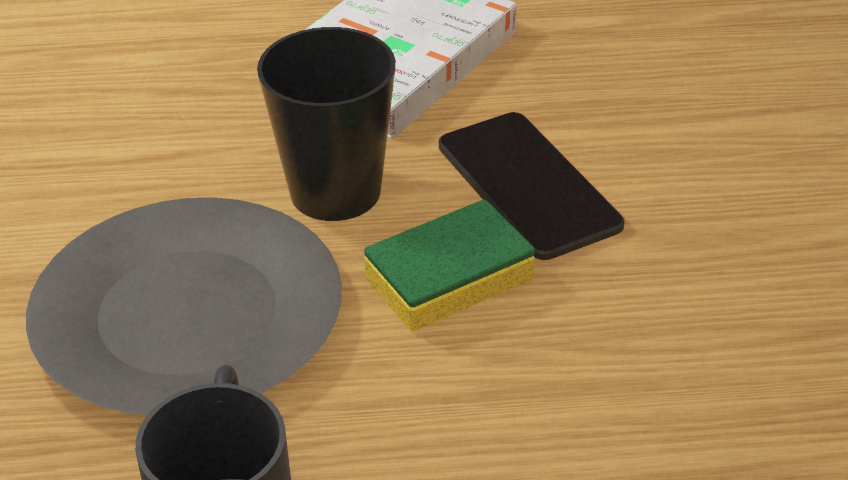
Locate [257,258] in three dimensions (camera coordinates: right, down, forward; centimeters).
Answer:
(-11.0, 1.2, 96.3)

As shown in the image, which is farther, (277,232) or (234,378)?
(277,232)

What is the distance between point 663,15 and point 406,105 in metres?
0.256

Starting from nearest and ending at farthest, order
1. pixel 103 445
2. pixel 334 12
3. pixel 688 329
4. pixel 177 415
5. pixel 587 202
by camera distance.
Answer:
pixel 177 415 → pixel 103 445 → pixel 688 329 → pixel 587 202 → pixel 334 12

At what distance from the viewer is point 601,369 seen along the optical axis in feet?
2.926

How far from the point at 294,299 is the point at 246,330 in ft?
0.122

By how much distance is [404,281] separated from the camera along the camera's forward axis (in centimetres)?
91.3

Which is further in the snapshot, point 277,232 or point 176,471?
point 277,232

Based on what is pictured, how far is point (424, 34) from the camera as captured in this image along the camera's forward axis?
1.123 meters

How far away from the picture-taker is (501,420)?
862 millimetres

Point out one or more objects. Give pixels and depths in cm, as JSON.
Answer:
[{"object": "sponge", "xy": [449, 264], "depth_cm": 92.5}, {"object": "phone", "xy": [531, 184], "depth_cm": 101.4}]

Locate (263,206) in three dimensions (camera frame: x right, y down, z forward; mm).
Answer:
(-109, -23, 990)

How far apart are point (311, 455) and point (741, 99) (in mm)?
461

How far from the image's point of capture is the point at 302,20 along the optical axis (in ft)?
3.906

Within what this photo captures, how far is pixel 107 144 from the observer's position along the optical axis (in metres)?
1.069

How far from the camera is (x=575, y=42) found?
1.161m

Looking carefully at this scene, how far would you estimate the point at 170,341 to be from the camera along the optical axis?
35.81 inches

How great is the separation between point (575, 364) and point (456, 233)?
0.394 ft
